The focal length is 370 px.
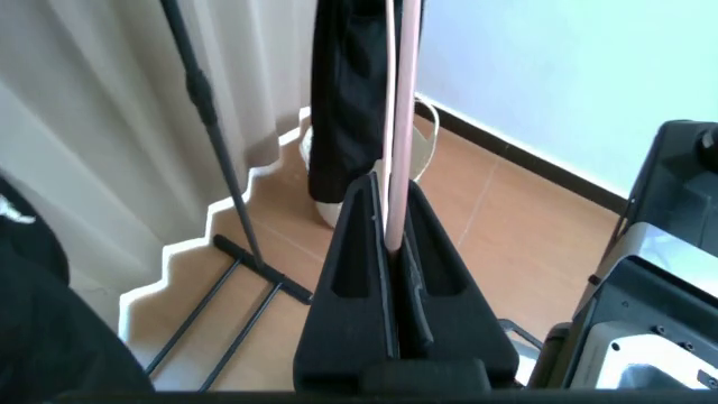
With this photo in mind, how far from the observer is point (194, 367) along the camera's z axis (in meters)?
1.04

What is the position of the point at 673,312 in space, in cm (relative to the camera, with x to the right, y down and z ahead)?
(32.1, 11.4, 36.9)

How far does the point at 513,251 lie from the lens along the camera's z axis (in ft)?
4.39

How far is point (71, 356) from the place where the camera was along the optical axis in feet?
1.20

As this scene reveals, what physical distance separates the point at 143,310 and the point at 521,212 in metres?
1.37

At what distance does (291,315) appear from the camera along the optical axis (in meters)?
1.14

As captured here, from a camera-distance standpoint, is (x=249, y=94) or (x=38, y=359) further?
(x=249, y=94)

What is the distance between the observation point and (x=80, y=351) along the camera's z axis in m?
0.38

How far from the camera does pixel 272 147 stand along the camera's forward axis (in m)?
1.33

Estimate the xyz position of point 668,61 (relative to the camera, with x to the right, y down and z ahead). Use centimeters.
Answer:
(86.4, -39.0, 101.4)

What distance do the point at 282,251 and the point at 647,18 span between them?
49.39 inches

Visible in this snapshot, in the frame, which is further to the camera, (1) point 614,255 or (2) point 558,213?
(2) point 558,213

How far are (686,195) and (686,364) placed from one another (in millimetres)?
198

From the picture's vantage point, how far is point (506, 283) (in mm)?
1273

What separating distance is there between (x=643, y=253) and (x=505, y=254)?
0.99 meters

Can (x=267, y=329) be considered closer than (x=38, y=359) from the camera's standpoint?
No

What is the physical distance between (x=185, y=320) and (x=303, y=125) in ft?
2.81

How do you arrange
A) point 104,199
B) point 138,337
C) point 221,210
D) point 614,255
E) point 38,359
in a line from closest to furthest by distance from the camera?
point 38,359 → point 614,255 → point 104,199 → point 138,337 → point 221,210

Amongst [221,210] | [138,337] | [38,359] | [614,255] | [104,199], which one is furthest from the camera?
[221,210]

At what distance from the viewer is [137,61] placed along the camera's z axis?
0.75 metres

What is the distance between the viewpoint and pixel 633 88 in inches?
43.79

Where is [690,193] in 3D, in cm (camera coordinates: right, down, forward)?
(38.8, -0.9, 42.4)

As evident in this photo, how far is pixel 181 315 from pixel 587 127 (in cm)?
149.3
